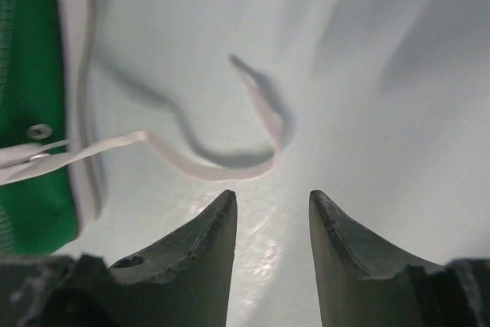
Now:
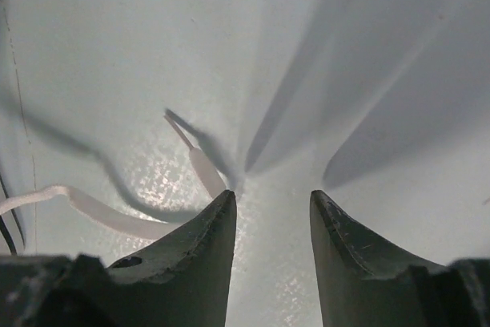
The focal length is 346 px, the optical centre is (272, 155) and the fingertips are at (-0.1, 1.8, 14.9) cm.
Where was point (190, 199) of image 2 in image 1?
[249, 142]
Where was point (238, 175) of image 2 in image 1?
[292, 113]
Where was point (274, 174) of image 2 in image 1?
[323, 109]
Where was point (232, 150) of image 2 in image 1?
[287, 88]
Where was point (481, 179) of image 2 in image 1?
out of view
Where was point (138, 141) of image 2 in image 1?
[206, 88]
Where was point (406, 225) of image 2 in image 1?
[444, 157]
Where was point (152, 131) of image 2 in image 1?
[218, 77]
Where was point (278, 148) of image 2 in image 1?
[326, 83]
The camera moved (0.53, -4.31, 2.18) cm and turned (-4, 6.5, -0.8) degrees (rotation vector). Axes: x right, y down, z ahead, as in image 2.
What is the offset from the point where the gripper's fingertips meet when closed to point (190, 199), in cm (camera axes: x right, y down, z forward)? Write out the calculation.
Match in image 1: (249, 142)
Lens distortion: small
Without the rotation = (249, 142) rotated by (4, -6.5, 0.8) degrees = (209, 117)
Disparity in y = 117 − 199 = -82 px
Pixels from centre = 117 − 155 = -38 px
Depth = (focal length × move down − pixels from centre × move ahead) ÷ disparity = (346 × (-4.31) − (-38) × 2.18) ÷ (-82) = (-1491.26 − (-82.84)) ÷ (-82) = -1408.42 ÷ (-82) = 17.2 cm
Right of the camera = (x − centre x) × depth ÷ focal length = (190 − 272) × 17.2 ÷ 346 = -4.1 cm
Down from the camera = (y − centre y) × depth ÷ focal length = (199 − 155) × 17.2 ÷ 346 = 2.2 cm
From the fingertips = (right, down, depth) − fingertips = (-4.1, 2.2, 17.2) − (-0.1, 1.8, 14.9) = (-4.0, 0.4, 2.3) cm
Would the fingertips close on that exact spot? no
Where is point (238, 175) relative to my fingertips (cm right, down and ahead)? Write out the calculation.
Match in image 1: (292, 113)
Lens distortion: small
Without the rotation = (292, 113) rotated by (4, -6.5, 0.8) degrees = (253, 88)
Disparity in y = 88 − 175 = -87 px
Pixels from centre = 88 − 155 = -67 px
Depth = (focal length × move down − pixels from centre × move ahead) ÷ disparity = (346 × (-4.31) − (-67) × 2.18) ÷ (-87) = (-1491.26 − (-146.06)) ÷ (-87) = -1345.2 ÷ (-87) = 15.5 cm
Right of the camera = (x − centre x) × depth ÷ focal length = (238 − 272) × 15.5 ÷ 346 = -1.5 cm
Down from the camera = (y − centre y) × depth ÷ focal length = (175 − 155) × 15.5 ÷ 346 = 0.9 cm
From the fingertips = (right, down, depth) − fingertips = (-1.5, 0.9, 15.5) − (-0.1, 1.8, 14.9) = (-1.4, -0.9, 0.6) cm
Would the fingertips close on that exact spot? maybe
